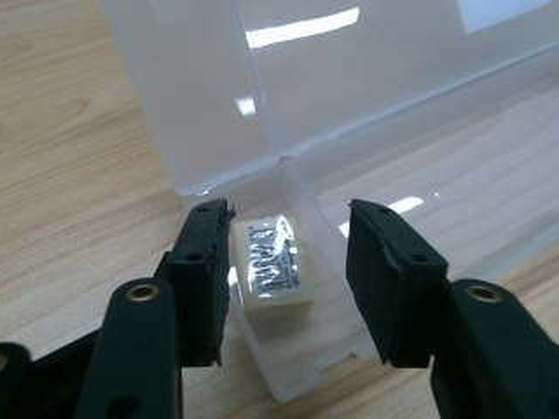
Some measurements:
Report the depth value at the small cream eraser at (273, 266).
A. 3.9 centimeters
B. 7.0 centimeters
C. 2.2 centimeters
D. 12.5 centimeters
D. 12.5 centimeters
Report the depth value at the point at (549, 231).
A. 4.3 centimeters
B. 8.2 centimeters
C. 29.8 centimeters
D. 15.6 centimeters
D. 15.6 centimeters
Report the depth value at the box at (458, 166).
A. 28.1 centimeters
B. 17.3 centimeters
B. 17.3 centimeters
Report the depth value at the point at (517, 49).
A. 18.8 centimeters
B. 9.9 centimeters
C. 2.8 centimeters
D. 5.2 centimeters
A. 18.8 centimeters
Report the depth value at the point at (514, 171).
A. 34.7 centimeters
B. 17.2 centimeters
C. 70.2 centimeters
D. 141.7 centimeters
B. 17.2 centimeters
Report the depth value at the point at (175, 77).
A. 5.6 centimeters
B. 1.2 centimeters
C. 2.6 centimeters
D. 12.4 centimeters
D. 12.4 centimeters
